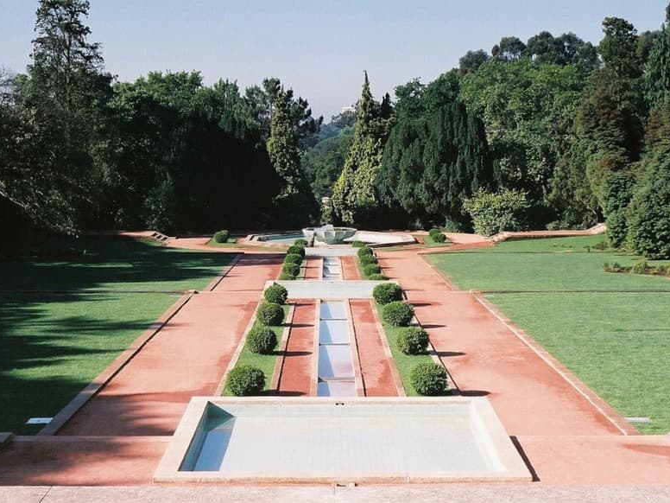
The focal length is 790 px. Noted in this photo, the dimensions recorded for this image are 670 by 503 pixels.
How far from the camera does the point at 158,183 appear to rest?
45434mm

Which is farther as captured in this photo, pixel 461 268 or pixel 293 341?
pixel 461 268

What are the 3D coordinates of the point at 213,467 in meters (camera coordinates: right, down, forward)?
(-1.51, 2.69, 9.83)

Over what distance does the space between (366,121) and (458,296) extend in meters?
34.5

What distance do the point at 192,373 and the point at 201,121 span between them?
36.2m

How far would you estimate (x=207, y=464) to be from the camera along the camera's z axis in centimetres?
990

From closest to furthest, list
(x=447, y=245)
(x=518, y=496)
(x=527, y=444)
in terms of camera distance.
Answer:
(x=518, y=496) < (x=527, y=444) < (x=447, y=245)

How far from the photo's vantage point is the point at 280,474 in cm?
883

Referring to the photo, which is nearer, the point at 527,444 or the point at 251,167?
the point at 527,444

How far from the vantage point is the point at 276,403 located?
37.6 ft

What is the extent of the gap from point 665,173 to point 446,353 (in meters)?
19.7

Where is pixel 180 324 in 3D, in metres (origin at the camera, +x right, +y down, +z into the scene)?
(-3.70, 1.74, 18.80)

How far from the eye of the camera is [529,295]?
23.1 metres

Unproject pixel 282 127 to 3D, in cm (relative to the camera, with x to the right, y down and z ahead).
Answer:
(-370, -877, 5573)

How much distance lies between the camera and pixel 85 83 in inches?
1651

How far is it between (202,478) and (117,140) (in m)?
38.5

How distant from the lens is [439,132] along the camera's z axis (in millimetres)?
48793

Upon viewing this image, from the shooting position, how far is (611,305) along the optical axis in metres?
21.1

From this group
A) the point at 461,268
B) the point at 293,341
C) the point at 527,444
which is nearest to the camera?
the point at 527,444

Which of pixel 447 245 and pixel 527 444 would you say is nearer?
pixel 527 444

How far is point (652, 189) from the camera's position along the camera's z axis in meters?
32.1

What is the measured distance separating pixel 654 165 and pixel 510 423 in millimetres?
23955

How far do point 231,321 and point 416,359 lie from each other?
587 cm
